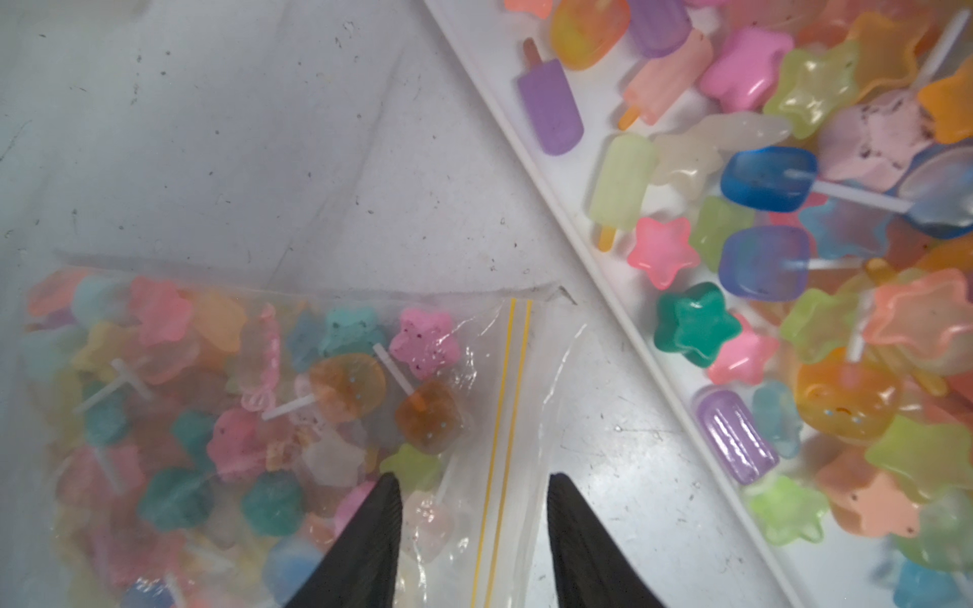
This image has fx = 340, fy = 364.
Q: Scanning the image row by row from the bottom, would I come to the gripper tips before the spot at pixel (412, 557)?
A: No
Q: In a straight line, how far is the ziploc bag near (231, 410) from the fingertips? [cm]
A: 9.4 cm
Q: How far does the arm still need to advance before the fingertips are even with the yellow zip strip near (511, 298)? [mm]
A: 48 mm
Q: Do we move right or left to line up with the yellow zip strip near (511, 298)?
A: Right
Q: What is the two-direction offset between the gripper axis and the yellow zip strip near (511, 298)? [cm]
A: Right: 1.1 cm, then up: 3.3 cm
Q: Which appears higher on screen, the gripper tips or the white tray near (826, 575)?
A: The gripper tips
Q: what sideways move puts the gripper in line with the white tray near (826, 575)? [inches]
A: Right: 4.5 in
